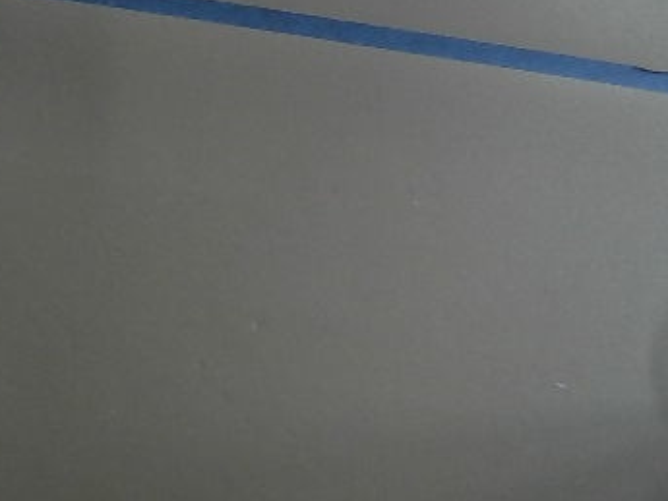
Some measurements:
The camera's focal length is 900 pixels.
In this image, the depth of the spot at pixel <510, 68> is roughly 41.0 centimetres.
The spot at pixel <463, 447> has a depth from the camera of 40.4 centimetres.
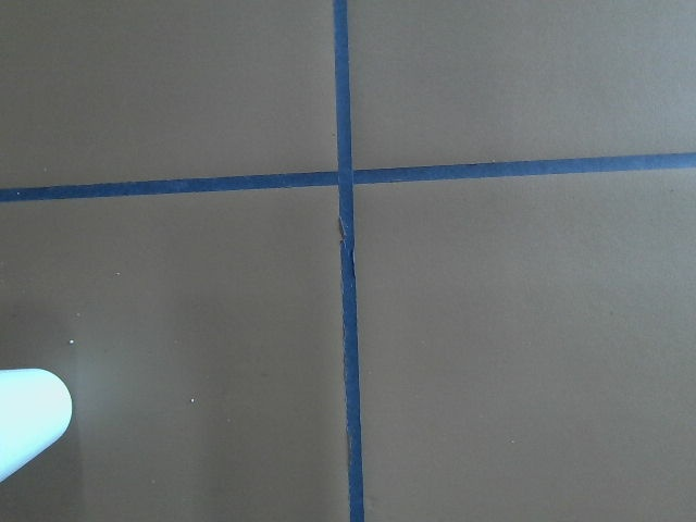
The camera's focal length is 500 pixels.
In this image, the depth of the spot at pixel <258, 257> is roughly 36.3 centimetres.
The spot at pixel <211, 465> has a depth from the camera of 36.2 centimetres.
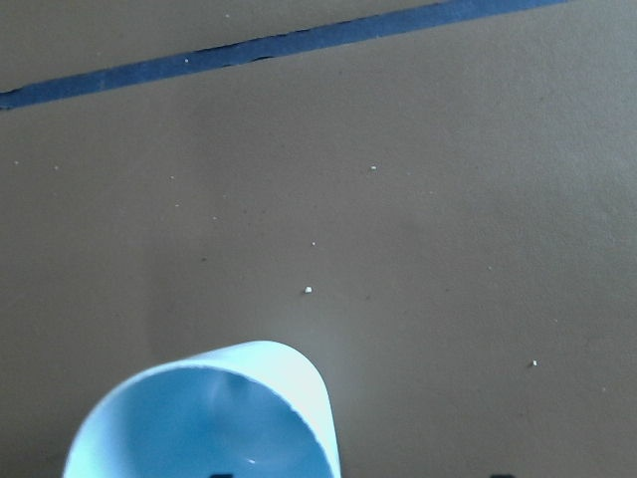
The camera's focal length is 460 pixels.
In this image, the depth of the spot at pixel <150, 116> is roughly 21.2 centimetres.
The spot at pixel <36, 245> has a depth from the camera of 21.5 centimetres.
